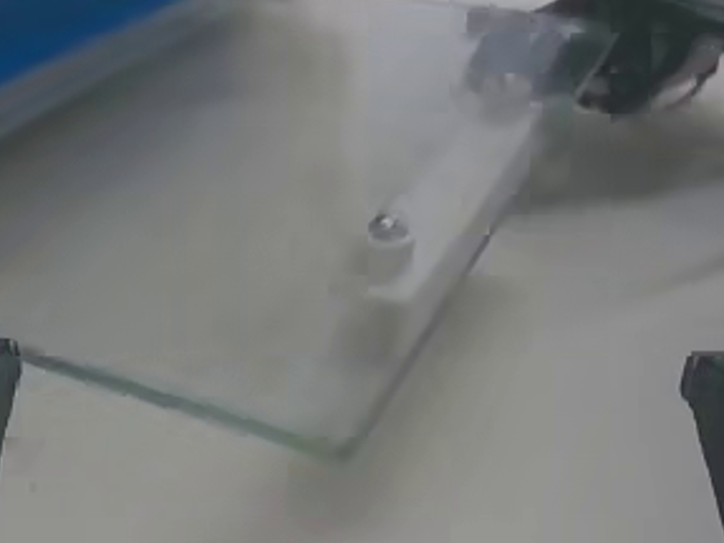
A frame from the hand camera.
Find the depth of point 495,291. 30.5 cm.
depth of point 354,524 22.4 cm.
Could you figure out which of point 490,380 and point 583,178 is farther away? Point 583,178.
If I'm looking through this camera, how far away is point 311,29? 42.4 cm.
Along the viewing direction, how far away is point 528,352? 28.6 cm.
Range to point 583,18? 38.7 cm.
